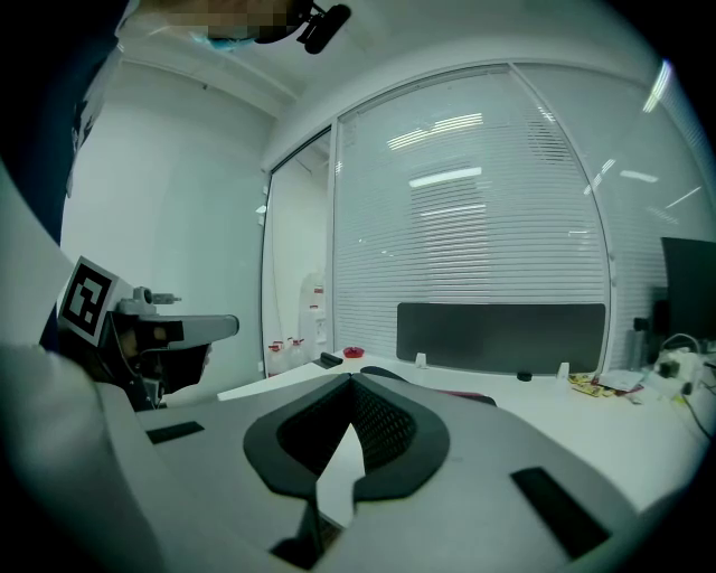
Roughly how far is pixel (476, 290) from pixel (465, 200) in the actual scene?
1) 362 millimetres
2) 1198 millimetres
3) 2180 millimetres
4) 658 millimetres

1

For the log: distance between pixel (308, 292) and pixel (408, 293)?
1) 1122 millimetres
2) 2433 millimetres
3) 1652 millimetres

3

From where this photo was taken, how far away is pixel (350, 303)?
1) 98 millimetres
2) 203 millimetres
3) 420 millimetres
4) 869 millimetres

4

How much depth separates pixel (493, 178) from pixel (284, 226)?
1) 1320 millimetres
2) 617 millimetres
3) 903 millimetres
4) 422 millimetres

1

What's the spatial distance between pixel (284, 226) and pixel (350, 303)?
1) 10307 millimetres
2) 1483 millimetres
3) 5401 millimetres
4) 2831 millimetres

2

Let me know the depth of pixel (408, 293).
1) 699 millimetres
2) 1150 millimetres
3) 425 millimetres
4) 1891 millimetres

1

